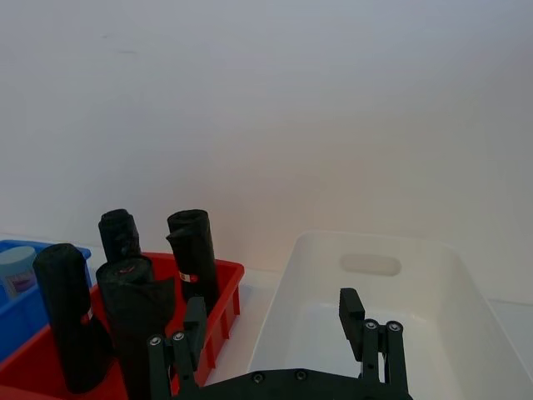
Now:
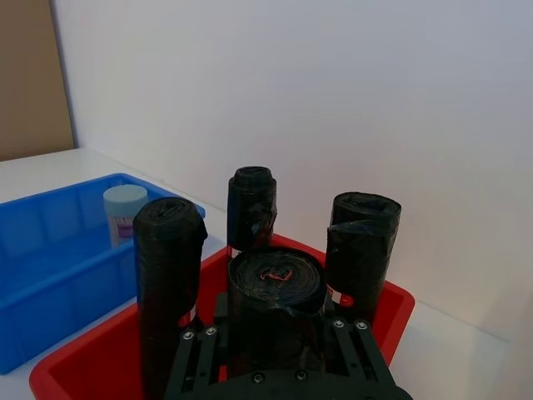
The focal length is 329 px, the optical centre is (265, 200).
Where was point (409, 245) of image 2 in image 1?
[247, 235]
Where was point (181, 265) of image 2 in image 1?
[73, 282]
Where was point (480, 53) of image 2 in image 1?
[244, 109]
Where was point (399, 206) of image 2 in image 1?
[206, 212]
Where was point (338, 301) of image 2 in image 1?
[189, 280]
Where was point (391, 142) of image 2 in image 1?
[213, 169]
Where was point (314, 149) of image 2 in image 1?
[166, 184]
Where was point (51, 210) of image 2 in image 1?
out of view
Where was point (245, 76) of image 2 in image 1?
[99, 139]
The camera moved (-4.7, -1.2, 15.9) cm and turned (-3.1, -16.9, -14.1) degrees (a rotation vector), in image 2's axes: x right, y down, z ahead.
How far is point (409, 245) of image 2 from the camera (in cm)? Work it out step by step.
Same point in image 1: (247, 235)
Lens distortion: small
Without the rotation = (247, 235) rotated by (3.1, 16.9, 14.1) degrees = (338, 224)
Shift in x = 338 - 409 = -71 px
Pixels from centre = 338 - 265 = 73 px
Depth = (focal length × move right - pixels from centre × move ahead) / shift = (329 × (-4.7) - 73 × 15.9) / (-71) = (-1546.3 - 1160.7) / (-71) = -2707 / (-71) = 38.1 cm
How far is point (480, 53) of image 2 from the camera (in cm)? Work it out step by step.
Same point in image 1: (244, 109)
Lens distortion: small
Without the rotation = (244, 109) rotated by (3.1, 16.9, 14.1) degrees = (369, 96)
Shift in x = 369 - 480 = -111 px
Pixels from centre = 369 - 265 = 104 px
Depth = (focal length × move right - pixels from centre × move ahead) / shift = (329 × (-4.7) - 104 × 15.9) / (-111) = (-1546.3 - 1653.6) / (-111) = -3199.9 / (-111) = 28.8 cm
